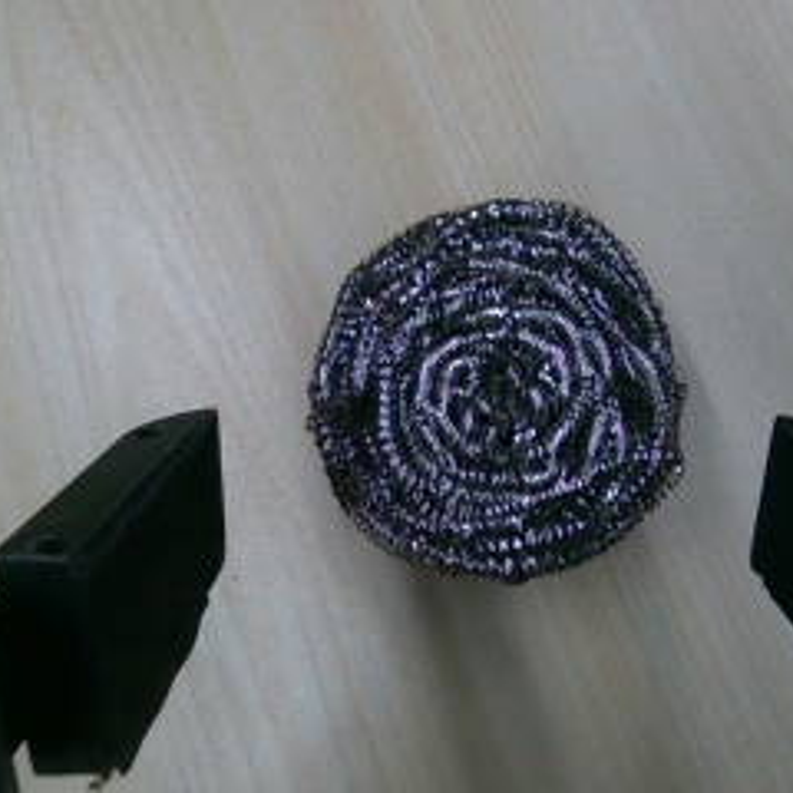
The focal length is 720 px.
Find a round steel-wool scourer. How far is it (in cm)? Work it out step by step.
Position in the image: (500, 388)
Opposite edges: (434, 216), (552, 570)
Apparent size = sqrt((552 - 434)^2 + (570 - 216)^2) = 373 px
Actual size: about 5.5 cm
Distance = focal length * actual size / apparent size = 720 * 5.5 / 373 = 10.6 cm
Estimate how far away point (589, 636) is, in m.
0.136
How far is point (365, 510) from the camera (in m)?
0.107
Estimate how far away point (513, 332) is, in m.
0.101
